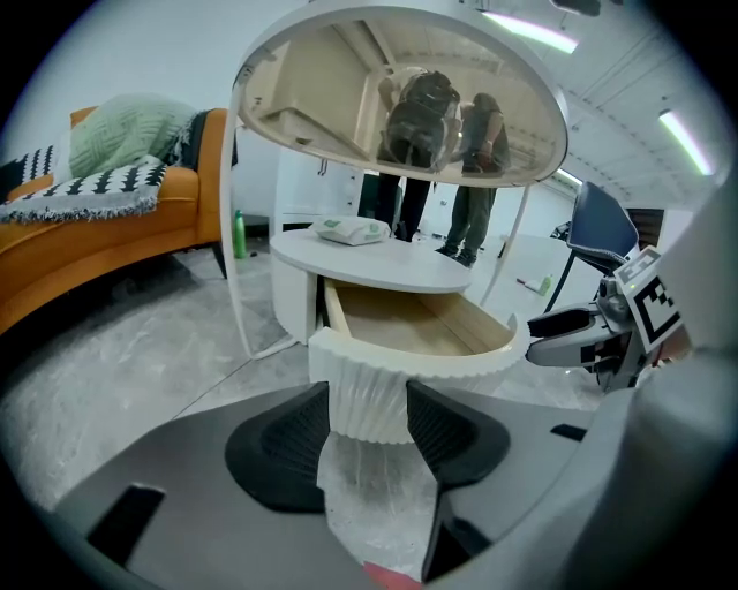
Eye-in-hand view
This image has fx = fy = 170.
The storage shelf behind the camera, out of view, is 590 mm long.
Q: How far off is pixel (215, 326) from the round coffee table near (391, 262)? Round it. Answer in a sentence.
A: As the crow flies, the round coffee table near (391, 262) to pixel (215, 326) is 16 inches.
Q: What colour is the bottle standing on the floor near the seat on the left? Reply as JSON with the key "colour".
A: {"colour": "green"}
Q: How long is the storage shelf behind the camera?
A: 590 mm
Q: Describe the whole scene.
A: A gripper with dark fingertips faces a white rounded table whose drawer is open, with a packet resting on its top and a large reflective oval surface above. A couch with a pillow and a patterned throw is on the left, and people are standing in the background. Another robotic gripper and a chair are on the right, under bright ceiling lights.
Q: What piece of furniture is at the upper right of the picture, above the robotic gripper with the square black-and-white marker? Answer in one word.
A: Chair
